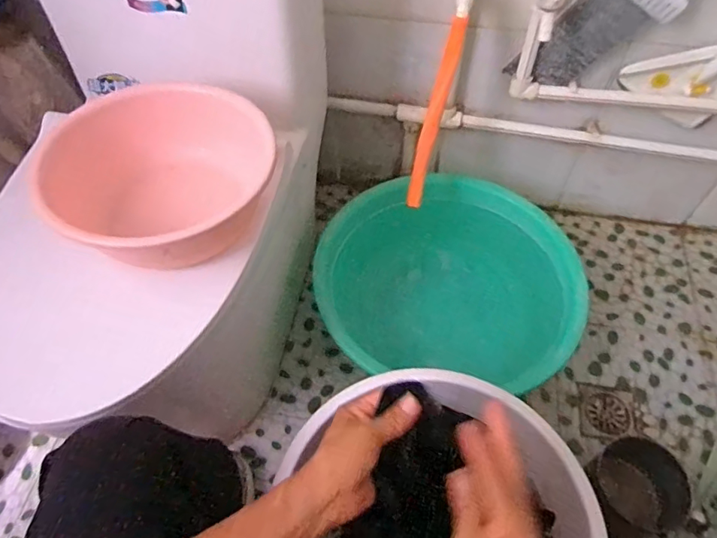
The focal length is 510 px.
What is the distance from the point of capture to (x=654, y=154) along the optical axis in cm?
106.6

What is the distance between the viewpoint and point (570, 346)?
86.1 cm

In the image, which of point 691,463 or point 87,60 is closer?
point 87,60

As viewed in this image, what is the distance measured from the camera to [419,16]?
929 mm

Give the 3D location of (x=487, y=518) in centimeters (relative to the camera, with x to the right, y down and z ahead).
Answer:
(10.1, 19.4, 40.1)

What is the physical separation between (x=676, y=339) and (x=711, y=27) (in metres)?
0.581

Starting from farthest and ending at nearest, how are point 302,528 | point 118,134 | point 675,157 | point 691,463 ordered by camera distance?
point 675,157, point 691,463, point 118,134, point 302,528

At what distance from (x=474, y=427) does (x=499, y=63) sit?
0.743 metres

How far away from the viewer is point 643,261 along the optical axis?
1158 millimetres

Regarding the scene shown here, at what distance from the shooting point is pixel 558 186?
46.05 inches

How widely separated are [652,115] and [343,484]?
3.015 feet

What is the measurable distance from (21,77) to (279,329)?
2.244ft

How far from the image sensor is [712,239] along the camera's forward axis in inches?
46.79

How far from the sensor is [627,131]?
101.9 centimetres

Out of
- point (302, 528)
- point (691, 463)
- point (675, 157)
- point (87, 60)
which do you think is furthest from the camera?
point (675, 157)

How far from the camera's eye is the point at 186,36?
73.5cm

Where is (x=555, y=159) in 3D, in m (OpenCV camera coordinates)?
(0.428, -0.237, 1.116)

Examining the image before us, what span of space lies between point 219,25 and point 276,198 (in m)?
0.249

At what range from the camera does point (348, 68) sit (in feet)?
3.283

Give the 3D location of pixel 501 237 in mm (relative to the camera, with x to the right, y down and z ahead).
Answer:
(272, -59, 977)

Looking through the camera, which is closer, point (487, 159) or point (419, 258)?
point (419, 258)

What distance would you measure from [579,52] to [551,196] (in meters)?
0.372

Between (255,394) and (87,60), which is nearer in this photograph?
(87,60)
